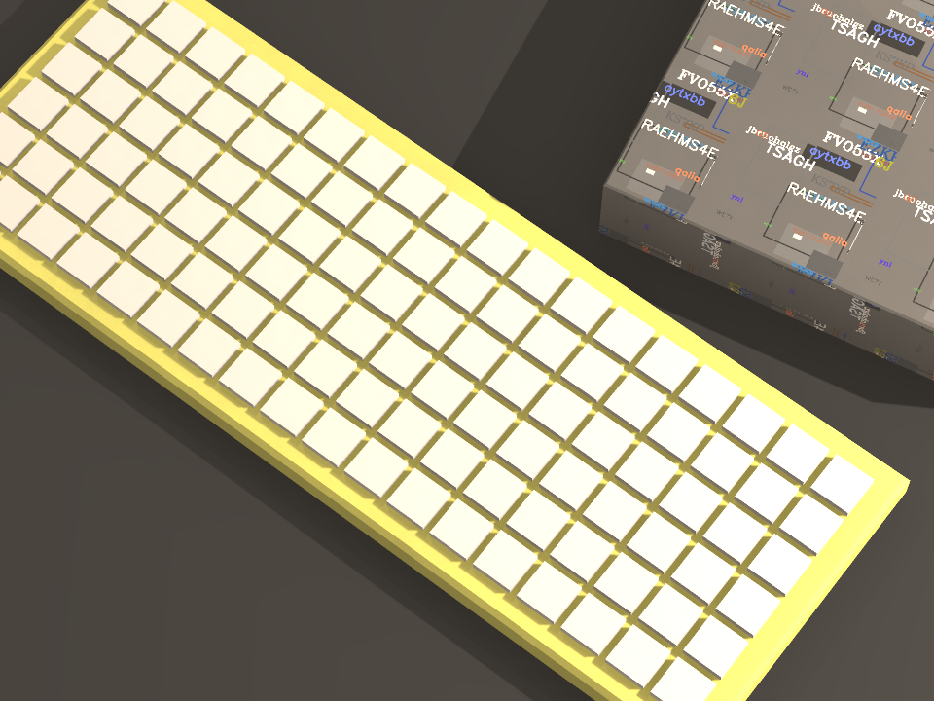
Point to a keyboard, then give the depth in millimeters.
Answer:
[424,356], 1089 millimeters

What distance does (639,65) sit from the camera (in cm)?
116.0

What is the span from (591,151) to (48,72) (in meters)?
0.205

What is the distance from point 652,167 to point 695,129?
22 millimetres

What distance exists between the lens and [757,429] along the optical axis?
1078mm

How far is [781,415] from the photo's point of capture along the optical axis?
1.083 m

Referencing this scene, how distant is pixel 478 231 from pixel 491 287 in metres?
0.024

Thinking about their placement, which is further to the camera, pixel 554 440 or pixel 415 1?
pixel 415 1

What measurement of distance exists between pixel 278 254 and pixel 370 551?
0.115 m

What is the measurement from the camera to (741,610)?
1049 mm

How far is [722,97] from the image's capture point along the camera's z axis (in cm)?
111.1

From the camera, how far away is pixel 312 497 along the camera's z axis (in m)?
1.084

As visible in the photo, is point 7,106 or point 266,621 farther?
point 7,106

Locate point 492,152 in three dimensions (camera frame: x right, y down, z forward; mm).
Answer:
(10, -74, 1144)

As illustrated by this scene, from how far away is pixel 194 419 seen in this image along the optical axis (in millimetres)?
1097

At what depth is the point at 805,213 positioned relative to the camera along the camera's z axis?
1091 millimetres

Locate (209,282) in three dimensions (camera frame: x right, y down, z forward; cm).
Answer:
(-9.3, -2.4, 110.1)
